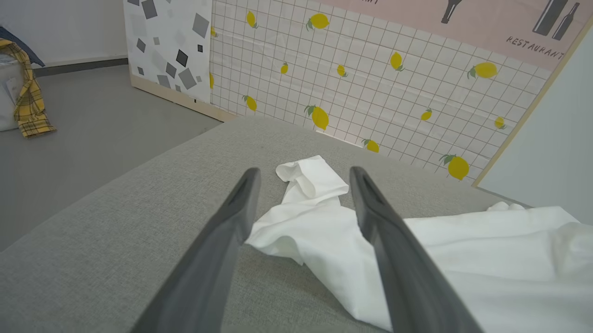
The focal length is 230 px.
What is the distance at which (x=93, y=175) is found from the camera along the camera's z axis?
73.5 cm

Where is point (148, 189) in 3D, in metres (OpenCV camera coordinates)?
(-0.178, 0.038, 0.273)

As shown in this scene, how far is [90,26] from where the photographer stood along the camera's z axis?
1.287 meters

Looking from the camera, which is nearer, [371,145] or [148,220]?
[148,220]

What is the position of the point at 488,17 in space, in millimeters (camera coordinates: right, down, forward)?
(600, -437, 669)

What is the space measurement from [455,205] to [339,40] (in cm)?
71.6

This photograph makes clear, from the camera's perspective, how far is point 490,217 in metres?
0.288

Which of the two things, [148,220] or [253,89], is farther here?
[253,89]

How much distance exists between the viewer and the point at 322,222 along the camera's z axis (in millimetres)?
225

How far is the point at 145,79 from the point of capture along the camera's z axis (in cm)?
124.0

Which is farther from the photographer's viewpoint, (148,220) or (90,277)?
(148,220)

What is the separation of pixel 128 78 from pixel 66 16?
42.0 centimetres

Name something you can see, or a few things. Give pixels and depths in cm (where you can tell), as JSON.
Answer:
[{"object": "garment", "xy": [463, 259], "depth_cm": 24.7}, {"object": "lemon-patterned wall panel", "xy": [370, 69], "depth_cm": 84.5}, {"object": "yellow plaid cloth", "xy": [28, 106]}]

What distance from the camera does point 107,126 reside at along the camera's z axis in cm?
97.0

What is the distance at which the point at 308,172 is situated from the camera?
0.930ft

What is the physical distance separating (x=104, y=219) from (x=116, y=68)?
71.60 inches

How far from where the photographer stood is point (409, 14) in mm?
735

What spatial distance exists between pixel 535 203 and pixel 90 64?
8.378ft
